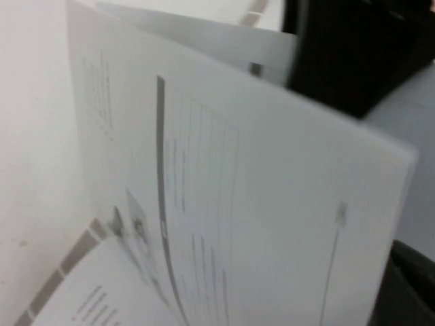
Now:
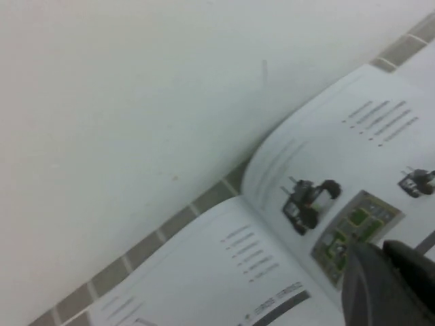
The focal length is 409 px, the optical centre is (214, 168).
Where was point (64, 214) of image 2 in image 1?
out of view
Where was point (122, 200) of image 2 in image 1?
out of view
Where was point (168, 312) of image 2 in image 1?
out of view
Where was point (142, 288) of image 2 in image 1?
out of view
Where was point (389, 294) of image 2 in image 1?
on the gripper
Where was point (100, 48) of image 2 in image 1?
out of view
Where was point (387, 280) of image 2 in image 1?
on the gripper
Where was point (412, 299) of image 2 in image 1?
on the gripper
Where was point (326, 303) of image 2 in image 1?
out of view
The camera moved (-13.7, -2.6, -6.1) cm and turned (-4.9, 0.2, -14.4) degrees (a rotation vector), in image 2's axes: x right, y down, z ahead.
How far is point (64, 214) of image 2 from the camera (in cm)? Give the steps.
Same point in image 1: out of view, so can't triangulate
Depth by eye ≈ 37.9 cm
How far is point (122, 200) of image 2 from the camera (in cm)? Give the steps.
Same point in image 1: out of view, so can't triangulate
Depth by eye ≈ 40.9 cm
